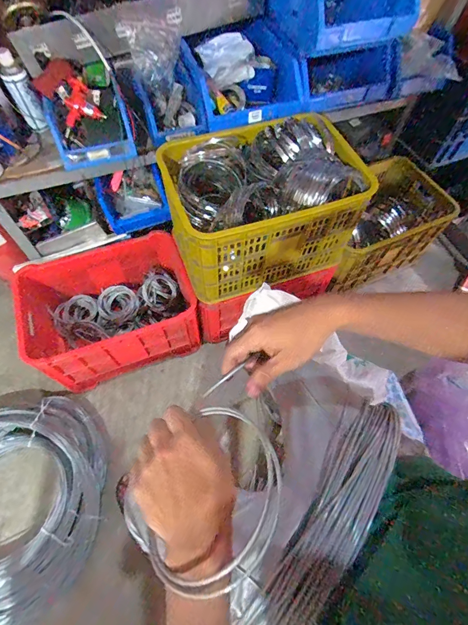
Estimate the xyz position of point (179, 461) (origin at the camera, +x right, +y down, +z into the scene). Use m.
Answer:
(-0.051, 0.140, 0.306)

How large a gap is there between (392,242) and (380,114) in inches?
19.40

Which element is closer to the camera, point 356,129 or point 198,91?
point 198,91

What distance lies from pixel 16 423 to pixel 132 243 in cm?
71.2

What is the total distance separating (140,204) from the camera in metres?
1.09

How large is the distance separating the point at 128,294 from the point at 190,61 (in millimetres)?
800

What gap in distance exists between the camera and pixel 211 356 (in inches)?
50.34

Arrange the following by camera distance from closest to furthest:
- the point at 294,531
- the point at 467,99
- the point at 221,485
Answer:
the point at 221,485 → the point at 294,531 → the point at 467,99

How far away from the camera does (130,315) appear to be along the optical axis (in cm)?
127.9

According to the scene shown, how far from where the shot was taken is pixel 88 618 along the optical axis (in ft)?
2.96

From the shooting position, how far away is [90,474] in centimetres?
102.9

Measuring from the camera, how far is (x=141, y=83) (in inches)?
37.19

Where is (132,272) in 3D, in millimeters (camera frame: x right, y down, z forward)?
(-407, -159, 1296)

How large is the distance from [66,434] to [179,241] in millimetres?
739

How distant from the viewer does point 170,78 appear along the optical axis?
95.3cm

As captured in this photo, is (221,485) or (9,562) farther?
(9,562)

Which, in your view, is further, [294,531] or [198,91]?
[198,91]

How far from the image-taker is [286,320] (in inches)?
14.52

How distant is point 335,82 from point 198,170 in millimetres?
600

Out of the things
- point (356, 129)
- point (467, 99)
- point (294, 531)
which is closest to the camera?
point (294, 531)

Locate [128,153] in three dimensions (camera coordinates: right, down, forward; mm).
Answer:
(-305, -458, 938)

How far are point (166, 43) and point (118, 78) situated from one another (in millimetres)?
169

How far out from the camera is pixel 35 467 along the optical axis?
3.502 feet
